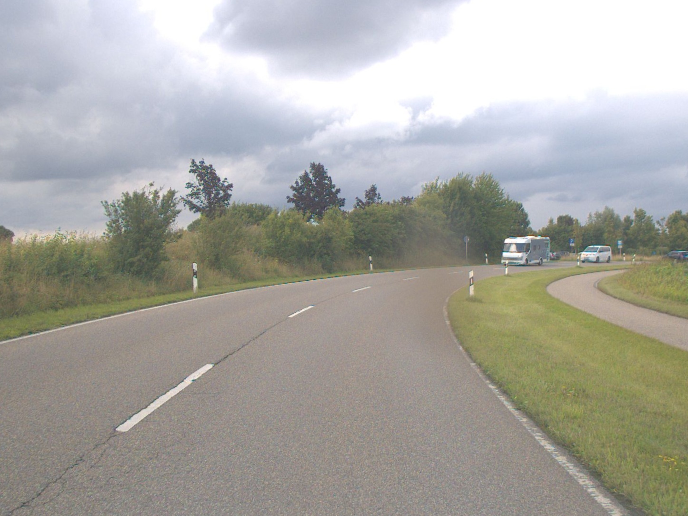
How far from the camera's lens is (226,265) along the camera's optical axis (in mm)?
36113

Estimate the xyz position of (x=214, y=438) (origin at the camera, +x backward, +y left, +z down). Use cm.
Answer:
(-637, 107, 142)

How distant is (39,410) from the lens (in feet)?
24.0

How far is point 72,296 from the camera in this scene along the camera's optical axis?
67.9 feet

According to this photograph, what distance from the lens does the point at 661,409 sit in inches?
310

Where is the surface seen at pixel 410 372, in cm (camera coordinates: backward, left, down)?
(-1011, -88, 143)

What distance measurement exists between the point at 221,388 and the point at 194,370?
1.24 m

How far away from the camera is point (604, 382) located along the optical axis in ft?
30.1

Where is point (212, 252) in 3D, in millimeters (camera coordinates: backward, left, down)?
(-36340, 6196, -255)

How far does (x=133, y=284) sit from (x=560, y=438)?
73.7 feet

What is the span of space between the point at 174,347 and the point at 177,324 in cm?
384

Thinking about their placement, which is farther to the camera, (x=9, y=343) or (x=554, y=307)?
(x=554, y=307)

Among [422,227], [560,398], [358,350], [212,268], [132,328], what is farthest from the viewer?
[422,227]

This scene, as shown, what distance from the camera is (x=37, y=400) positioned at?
788cm

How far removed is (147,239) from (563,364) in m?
21.2

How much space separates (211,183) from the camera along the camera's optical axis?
163ft

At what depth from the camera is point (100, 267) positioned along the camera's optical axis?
2533 cm

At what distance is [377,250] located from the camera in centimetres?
6167

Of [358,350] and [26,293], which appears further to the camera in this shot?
[26,293]

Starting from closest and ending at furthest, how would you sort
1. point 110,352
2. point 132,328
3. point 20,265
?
point 110,352, point 132,328, point 20,265

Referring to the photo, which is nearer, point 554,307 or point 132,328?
point 132,328

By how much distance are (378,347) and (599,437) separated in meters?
6.72

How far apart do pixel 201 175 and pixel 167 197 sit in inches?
777
